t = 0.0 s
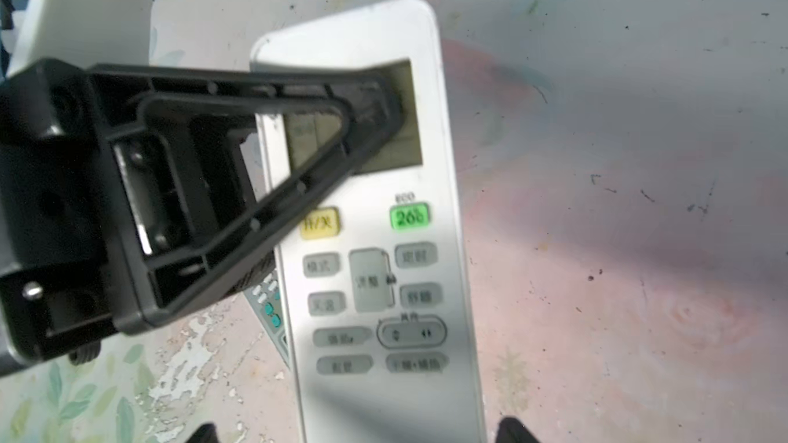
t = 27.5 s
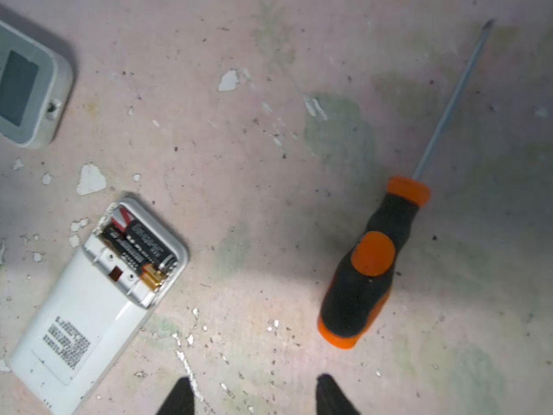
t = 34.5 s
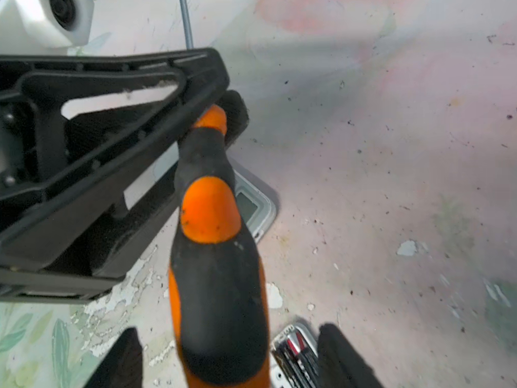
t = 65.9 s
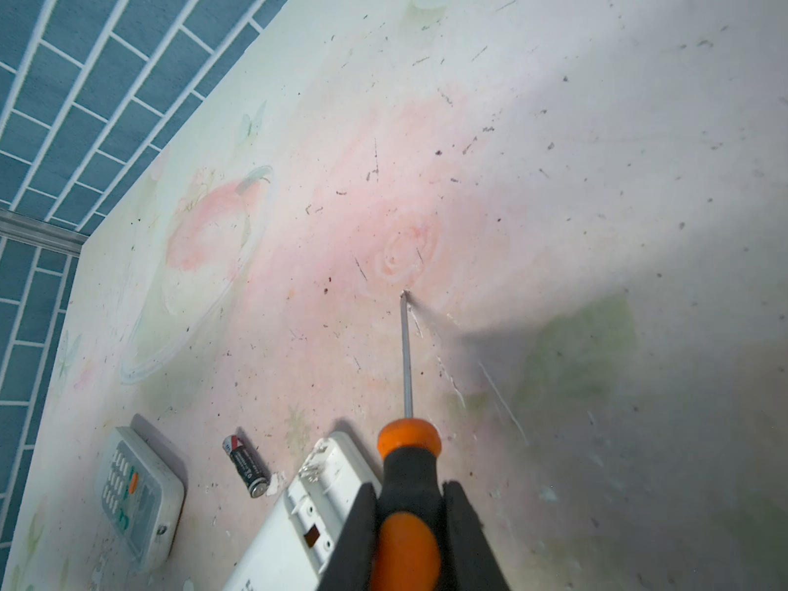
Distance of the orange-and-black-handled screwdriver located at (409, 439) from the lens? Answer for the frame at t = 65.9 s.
96 mm.

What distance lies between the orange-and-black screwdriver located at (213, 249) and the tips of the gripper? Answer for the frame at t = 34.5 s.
25 mm.

